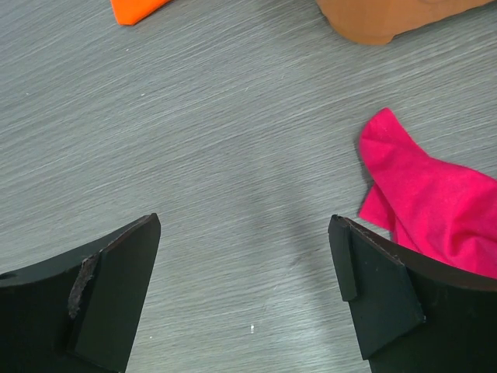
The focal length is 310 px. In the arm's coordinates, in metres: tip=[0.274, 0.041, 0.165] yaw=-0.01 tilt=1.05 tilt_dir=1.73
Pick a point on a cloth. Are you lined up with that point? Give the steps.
Cloth: pixel (437, 205)
Spot straight below the gripper: (289, 227)
Offset right in the picture ≈ 0.121 m
Offset up in the picture ≈ 0.018 m
Picture right, in the arm's axes = (cos(yaw), sin(yaw)) = (cos(-0.01), sin(-0.01)) = (1.000, -0.010)
Picture up, in the arm's axes = (-sin(yaw), cos(yaw)) = (0.010, 1.000)
Move = offset right × picture right + offset up × picture up = 0.121 × (1.000, -0.010) + 0.018 × (0.010, 1.000) = (0.121, 0.017) m
Goal = tip + move = (0.274, 0.041) + (0.121, 0.017) = (0.395, 0.058) m
Distance to move = √(0.121² + 0.017²) = 0.122 m
Lined up (within 0.02 m)? 0.122 ≥ 0.02, so no
